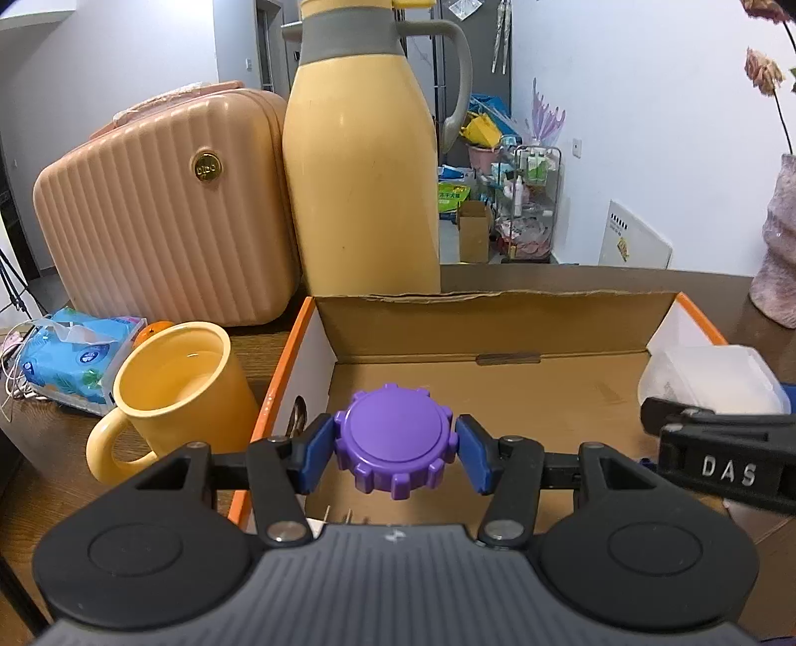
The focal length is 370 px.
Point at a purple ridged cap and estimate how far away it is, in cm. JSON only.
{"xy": [396, 440], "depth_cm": 13.8}
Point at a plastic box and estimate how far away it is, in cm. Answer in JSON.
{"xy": [712, 380], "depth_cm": 13.3}
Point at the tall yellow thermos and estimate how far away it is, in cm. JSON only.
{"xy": [363, 164], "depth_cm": 27.0}
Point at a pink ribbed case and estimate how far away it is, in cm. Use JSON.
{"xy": [164, 209], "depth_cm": 27.4}
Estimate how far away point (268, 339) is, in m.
0.361
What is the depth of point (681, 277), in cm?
42.6
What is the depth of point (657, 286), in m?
0.408
